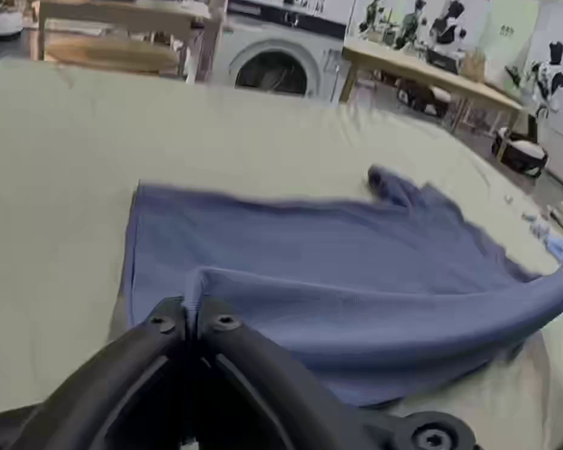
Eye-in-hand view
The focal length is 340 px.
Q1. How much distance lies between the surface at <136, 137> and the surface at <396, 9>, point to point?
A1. Straight-line distance, the surface at <136, 137> to the surface at <396, 9>: 705.1 centimeters.

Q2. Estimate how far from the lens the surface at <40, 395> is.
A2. The z-distance from the camera to the surface at <40, 395> is 21.3 centimeters.

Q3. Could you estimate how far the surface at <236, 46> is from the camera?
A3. The surface at <236, 46> has a depth from the camera of 130.4 centimeters.

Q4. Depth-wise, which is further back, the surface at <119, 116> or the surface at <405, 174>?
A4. In terms of distance to the camera, between the surface at <119, 116> and the surface at <405, 174> the larger belongs to the surface at <405, 174>.

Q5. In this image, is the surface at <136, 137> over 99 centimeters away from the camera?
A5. No.

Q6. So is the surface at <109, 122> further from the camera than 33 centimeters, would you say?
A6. Yes.

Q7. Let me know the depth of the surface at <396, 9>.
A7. Seen from the camera, the surface at <396, 9> lies at a depth of 577.5 centimeters.

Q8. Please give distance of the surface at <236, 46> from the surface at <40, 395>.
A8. The actual distance between the surface at <236, 46> and the surface at <40, 395> is close to 141.4 centimeters.

